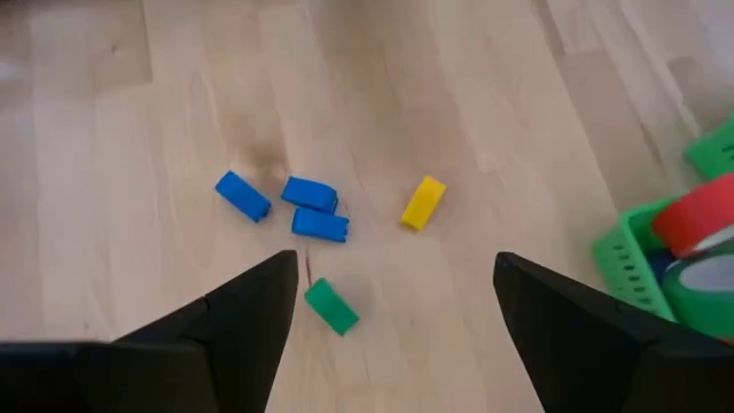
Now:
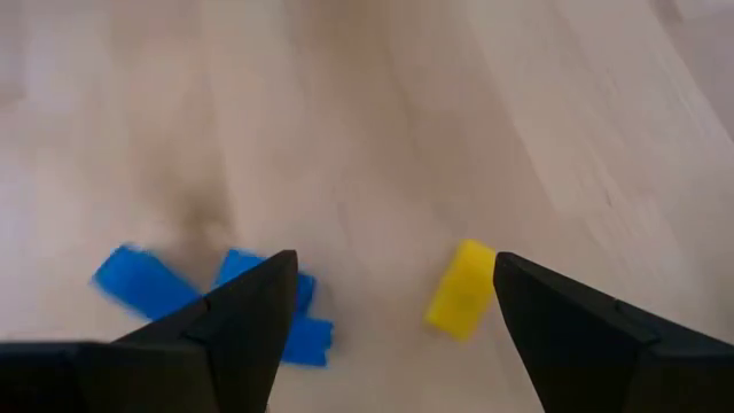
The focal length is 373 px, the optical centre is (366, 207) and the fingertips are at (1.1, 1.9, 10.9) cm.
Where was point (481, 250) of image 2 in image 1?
[434, 182]
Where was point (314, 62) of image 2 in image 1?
[338, 66]
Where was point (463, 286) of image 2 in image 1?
[423, 201]
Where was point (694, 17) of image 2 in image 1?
[573, 53]
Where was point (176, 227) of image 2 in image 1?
[253, 165]
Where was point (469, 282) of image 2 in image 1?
[427, 199]
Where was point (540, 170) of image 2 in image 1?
[473, 141]
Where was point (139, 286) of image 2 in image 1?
[238, 195]
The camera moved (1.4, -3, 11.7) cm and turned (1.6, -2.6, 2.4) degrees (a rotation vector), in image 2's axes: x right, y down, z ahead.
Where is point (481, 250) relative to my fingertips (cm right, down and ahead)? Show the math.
Same point in image 1: (434, 182)
Lens distortion: small
With the camera's turn undone = (434, 182) rotated by (-1.6, 2.6, -2.4) degrees = (451, 189)
Parallax in y = 189 - 250 = -61 px
Pixels from centre = 189 - 207 = -18 px
Depth = (focal length · move down - pixels from centre · move ahead) / parallax = (373 · (-3) - (-18) · 11.7) / (-61) = (-1119 - (-210.6)) / (-61) = -908.4 / (-61) = 14.9 cm
Right of the camera = (x - centre x) · depth / focal length = (481 - 366) · 14.9 / 373 = 4.6 cm
Down from the camera = (y - centre y) · depth / focal length = (250 - 207) · 14.9 / 373 = 1.7 cm
From the fingertips = (right, down, depth) - fingertips = (4.6, 1.7, 14.9) - (1.1, 1.9, 10.9) = (3.5, -0.2, 4.0) cm
Between the fingers? no
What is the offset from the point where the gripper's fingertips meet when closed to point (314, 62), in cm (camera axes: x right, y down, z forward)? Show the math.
Same point in image 1: (338, 66)
Lens distortion: small
With the camera's turn undone = (338, 66) rotated by (-1.6, 2.6, -2.4) degrees = (350, 79)
Parallax in x = 350 - 314 = 36 px
Pixels from centre = 350 - 366 = -16 px
Depth = (focal length · move right - pixels from centre · move ahead) / parallax = (373 · 1.4 - (-16) · 11.7) / 36 = (522.2 - (-187.2)) / 36 = 709.4 / 36 = 19.7 cm
Right of the camera = (x - centre x) · depth / focal length = (314 - 366) · 19.7 / 373 = -2.7 cm
Down from the camera = (y - centre y) · depth / focal length = (62 - 207) · 19.7 / 373 = -7.7 cm
From the fingertips = (right, down, depth) - fingertips = (-2.7, -7.7, 19.7) - (1.1, 1.9, 10.9) = (-3.8, -9.6, 8.8) cm
Between the fingers? no
